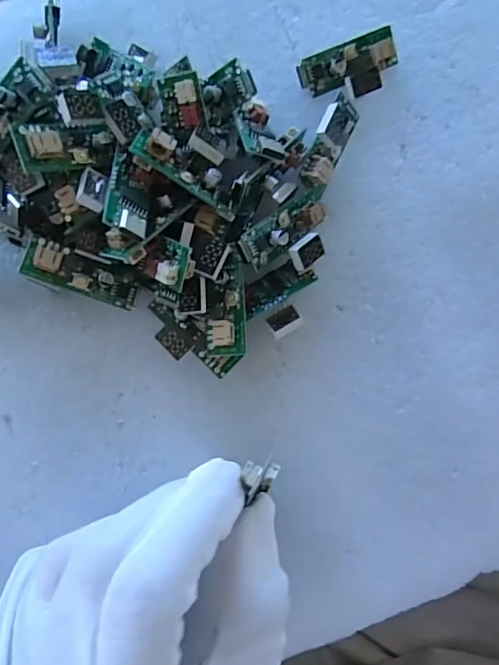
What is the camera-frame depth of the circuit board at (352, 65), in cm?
18.8
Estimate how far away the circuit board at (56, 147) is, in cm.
15.4
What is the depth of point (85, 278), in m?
0.16
